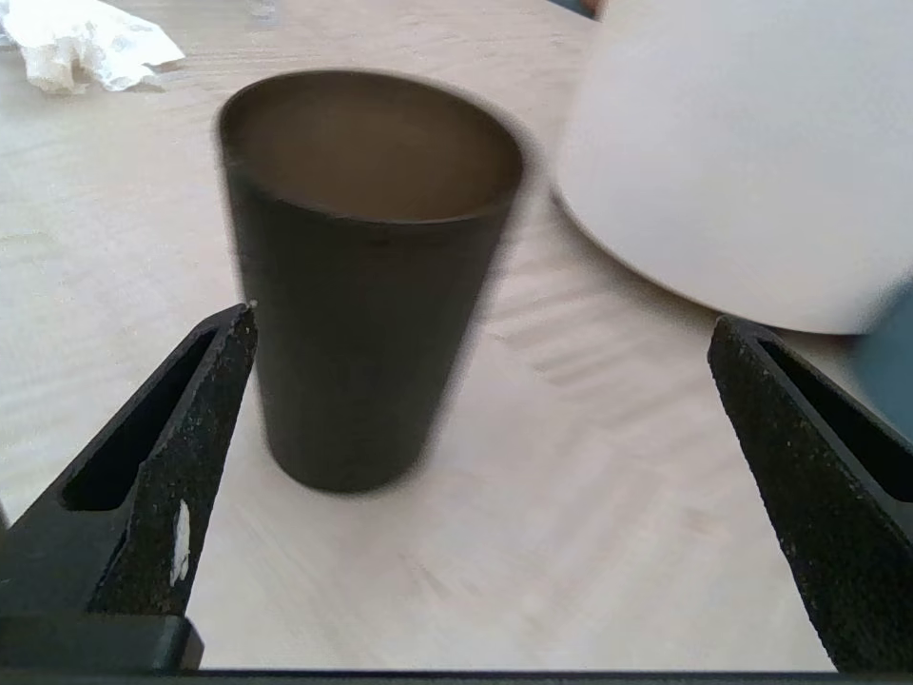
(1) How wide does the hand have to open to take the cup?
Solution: about 7.0 centimetres
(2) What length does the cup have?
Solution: about 12.5 centimetres
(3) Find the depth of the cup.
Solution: about 15.3 centimetres
